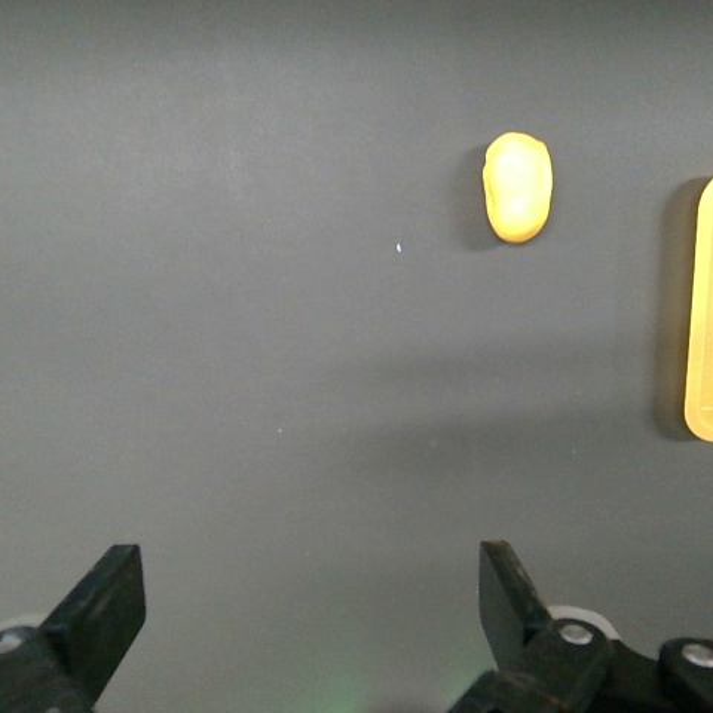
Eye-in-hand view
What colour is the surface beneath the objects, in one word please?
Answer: Grey.
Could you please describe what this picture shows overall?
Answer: A plain grey surface fills most of the view, with a smooth yellow, potato-like lump in the upper right. Part of a yellow object with rounded corners is cut off by the right edge. Two black gripper fingers reach in from the bottom corners.
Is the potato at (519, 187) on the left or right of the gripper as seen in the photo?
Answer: Right for the potato at (519, 187).
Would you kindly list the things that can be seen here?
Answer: I can see a yellow potato-like lump, part of a yellow tray-like object and two black gripper fingers.
